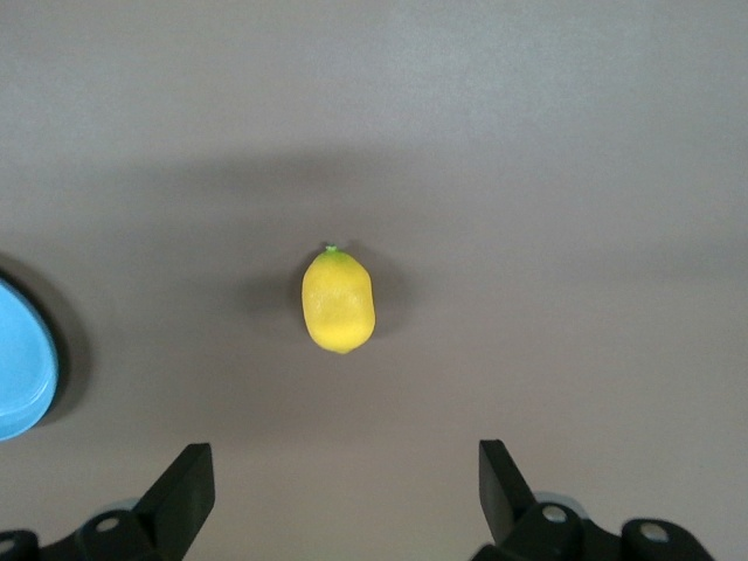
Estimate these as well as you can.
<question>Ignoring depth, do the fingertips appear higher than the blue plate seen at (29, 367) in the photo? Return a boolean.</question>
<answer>False</answer>
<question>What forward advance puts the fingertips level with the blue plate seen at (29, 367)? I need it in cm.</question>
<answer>26.7</answer>
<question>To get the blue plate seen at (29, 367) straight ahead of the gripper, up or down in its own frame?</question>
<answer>down</answer>
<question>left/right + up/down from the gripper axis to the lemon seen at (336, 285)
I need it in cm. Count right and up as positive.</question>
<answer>[-2.0, 3.3]</answer>
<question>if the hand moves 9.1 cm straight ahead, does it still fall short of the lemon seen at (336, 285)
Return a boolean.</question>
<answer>True</answer>
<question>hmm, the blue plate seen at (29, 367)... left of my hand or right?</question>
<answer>left</answer>
